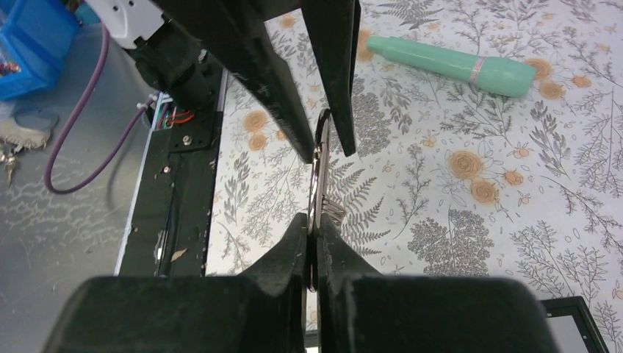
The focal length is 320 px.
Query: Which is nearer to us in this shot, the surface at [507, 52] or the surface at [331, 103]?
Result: surface at [331, 103]
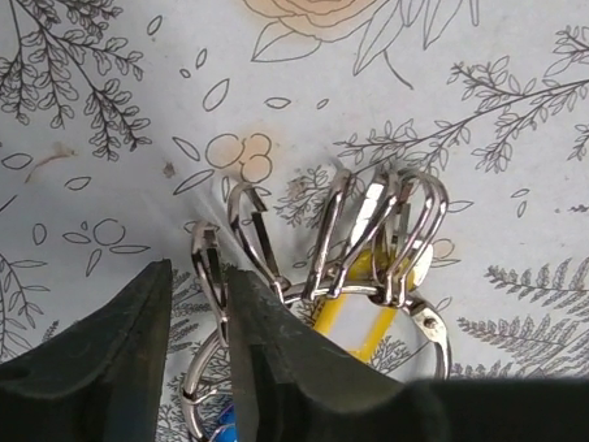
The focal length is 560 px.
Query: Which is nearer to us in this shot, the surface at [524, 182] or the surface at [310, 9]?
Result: surface at [310, 9]
